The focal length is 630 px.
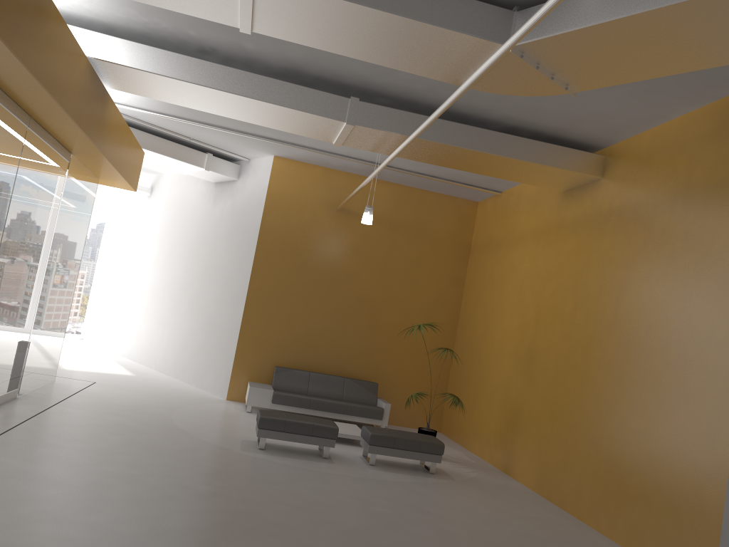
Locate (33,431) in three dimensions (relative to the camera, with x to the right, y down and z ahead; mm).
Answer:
(-3482, 1668, 6648)

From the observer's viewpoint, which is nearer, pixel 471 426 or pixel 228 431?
pixel 228 431

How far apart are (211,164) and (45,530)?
345 inches

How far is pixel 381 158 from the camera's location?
1049cm

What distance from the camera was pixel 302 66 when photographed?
285 inches

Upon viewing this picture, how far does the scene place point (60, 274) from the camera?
9089 millimetres

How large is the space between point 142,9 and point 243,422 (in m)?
5.73

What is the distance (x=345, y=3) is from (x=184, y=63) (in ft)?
9.53

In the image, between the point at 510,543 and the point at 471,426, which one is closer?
the point at 510,543

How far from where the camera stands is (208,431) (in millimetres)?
8231

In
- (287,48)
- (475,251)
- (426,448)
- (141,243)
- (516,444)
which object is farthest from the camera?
(141,243)

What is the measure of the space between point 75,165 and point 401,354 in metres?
6.41

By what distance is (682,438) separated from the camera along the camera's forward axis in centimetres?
579

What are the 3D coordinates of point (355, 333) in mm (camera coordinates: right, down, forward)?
(-165, 1118, 11735)

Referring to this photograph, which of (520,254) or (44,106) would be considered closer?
(44,106)

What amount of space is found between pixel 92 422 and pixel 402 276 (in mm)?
6164

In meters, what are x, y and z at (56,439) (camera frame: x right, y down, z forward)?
(-3.18, 1.71, 6.53)

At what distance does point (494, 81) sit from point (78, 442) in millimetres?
5488

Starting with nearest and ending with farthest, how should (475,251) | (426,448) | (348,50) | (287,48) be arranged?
(348,50) → (287,48) → (426,448) → (475,251)

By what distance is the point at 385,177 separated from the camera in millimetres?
11750

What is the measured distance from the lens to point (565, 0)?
4.74 meters

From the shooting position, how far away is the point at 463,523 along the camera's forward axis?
6143mm

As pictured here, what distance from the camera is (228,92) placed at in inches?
282
